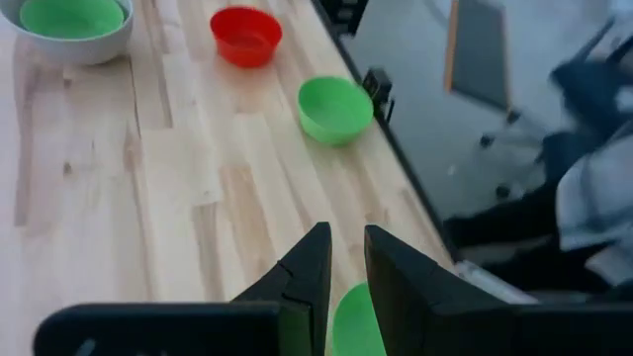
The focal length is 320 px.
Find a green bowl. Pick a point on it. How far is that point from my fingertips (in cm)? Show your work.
Where the fingertips would meet: at (348, 237), depth ≈ 11.0 cm
Green bowl: at (334, 102), depth ≈ 48.5 cm
Forward = object depth - fingertip depth = 48.5 - 11.0 = 37.5 cm
Right of the fingertips ≈ 1.3 cm
Down from the fingertips ≈ -13.9 cm
Straight-line distance = sqrt(forward^2 + right^2 + down^2) = sqrt(37.5^2 + 1.3^2 + (-13.9)^2) = 40.0 cm
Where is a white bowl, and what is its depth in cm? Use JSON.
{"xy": [95, 49], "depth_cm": 39.9}
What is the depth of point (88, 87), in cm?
40.4
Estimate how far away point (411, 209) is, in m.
0.437
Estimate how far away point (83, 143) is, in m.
0.373
